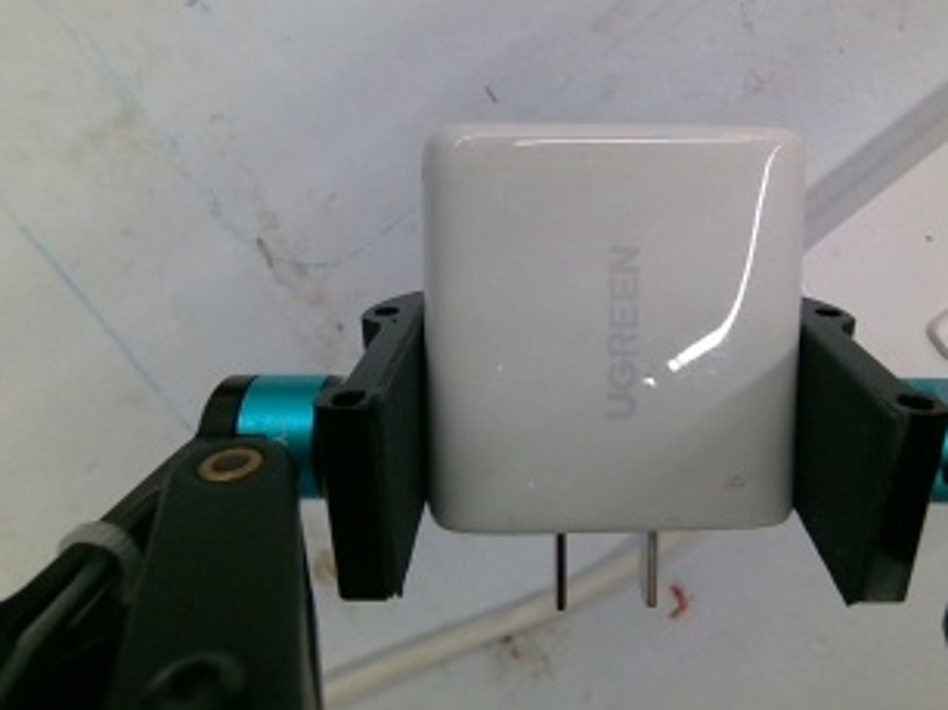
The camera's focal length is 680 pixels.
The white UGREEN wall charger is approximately 5 centimeters in width.
